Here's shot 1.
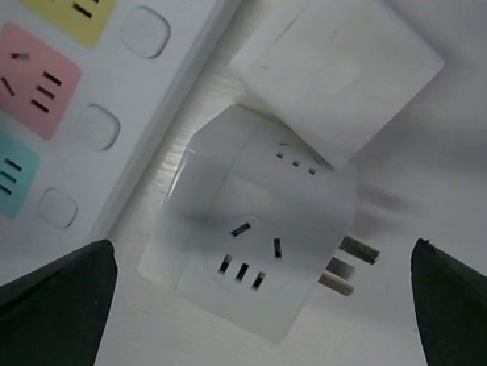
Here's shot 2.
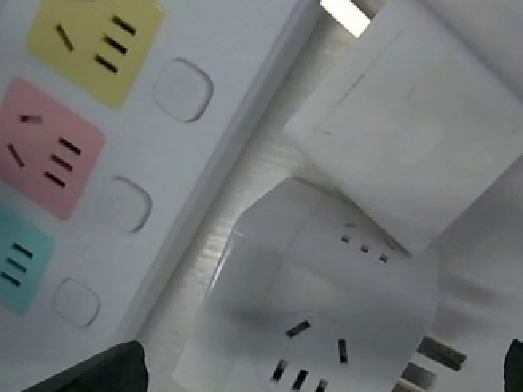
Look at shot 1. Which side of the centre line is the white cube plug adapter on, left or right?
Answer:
Right.
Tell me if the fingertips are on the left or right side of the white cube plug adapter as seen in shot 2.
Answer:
Left.
